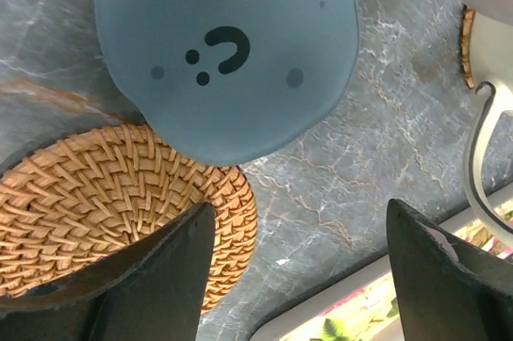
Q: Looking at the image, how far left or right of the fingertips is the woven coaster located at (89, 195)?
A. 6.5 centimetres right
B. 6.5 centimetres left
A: B
